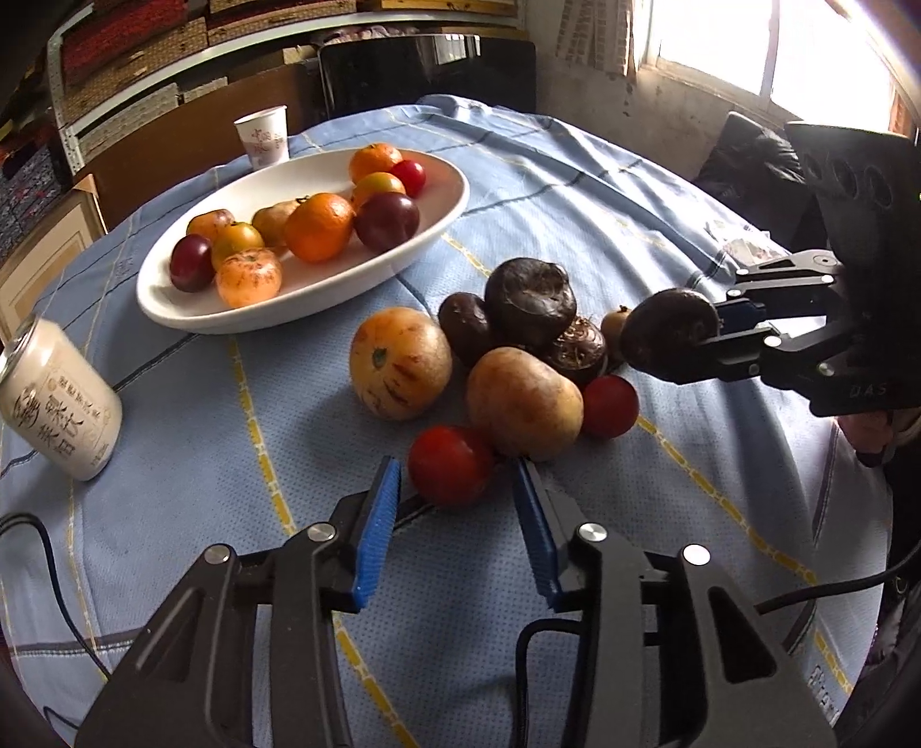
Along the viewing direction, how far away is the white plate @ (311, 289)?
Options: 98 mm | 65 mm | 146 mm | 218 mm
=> 146 mm
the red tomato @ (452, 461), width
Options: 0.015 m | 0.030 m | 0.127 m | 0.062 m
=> 0.030 m
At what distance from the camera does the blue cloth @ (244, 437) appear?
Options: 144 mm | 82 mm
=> 144 mm
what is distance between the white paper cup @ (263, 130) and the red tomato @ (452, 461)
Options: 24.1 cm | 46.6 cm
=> 46.6 cm
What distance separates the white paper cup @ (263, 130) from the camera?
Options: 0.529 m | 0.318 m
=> 0.318 m
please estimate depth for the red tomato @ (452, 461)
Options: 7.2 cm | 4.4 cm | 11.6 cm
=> 11.6 cm
